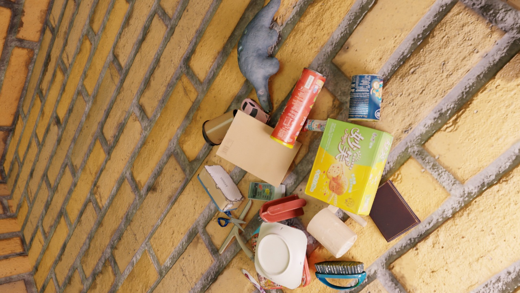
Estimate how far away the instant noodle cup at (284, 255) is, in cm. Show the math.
Opposite edges: (277, 222), (277, 288)
Physical size across the line of sight ≈ 18.9 cm
Apparent size = 288 - 222 = 66 px
Focal length ≈ 370 px
Depth = focal length × physical size / apparent size = 370 × 18.9 / 66 = 106.0 cm
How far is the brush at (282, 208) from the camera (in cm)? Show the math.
Opposite edges: (259, 215), (306, 202)
Physical size across the line of sight ≈ 13.5 cm
Apparent size = √((306 - 259)² + (215 - 202)²) = 49 px
Depth = focal length × physical size / apparent size = 370 × 13.5 / 49 = 101.9 cm
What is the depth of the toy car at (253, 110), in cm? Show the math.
Opposite edges: (241, 103), (270, 118)
Physical size across the line of sight ≈ 10.2 cm
Apparent size = √((270 - 241)² + (118 - 103)²) = 33 px
Depth = focal length × physical size / apparent size = 370 × 10.2 / 33 = 114.4 cm
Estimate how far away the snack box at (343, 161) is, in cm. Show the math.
Opposite edges: (365, 126), (339, 208)
Physical size across the line of sight ≈ 21.4 cm
Apparent size = √((365 - 339)² + (208 - 126)²) = 86 px
Depth = focal length × physical size / apparent size = 370 × 21.4 / 86 = 92.1 cm
